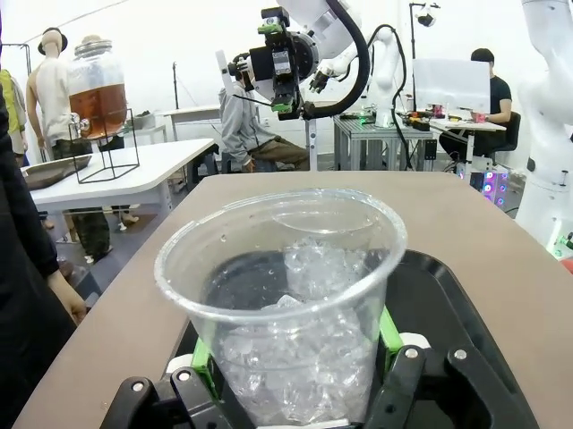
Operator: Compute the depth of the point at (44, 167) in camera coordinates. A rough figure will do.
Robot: About 96 centimeters
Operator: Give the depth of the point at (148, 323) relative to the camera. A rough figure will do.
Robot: About 29 centimeters
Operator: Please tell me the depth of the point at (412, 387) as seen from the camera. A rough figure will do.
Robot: About 8 centimeters
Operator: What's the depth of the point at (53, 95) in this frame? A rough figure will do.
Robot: About 164 centimeters
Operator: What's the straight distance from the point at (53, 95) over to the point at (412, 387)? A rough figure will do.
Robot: About 240 centimeters
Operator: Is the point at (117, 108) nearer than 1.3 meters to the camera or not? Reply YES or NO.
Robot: YES
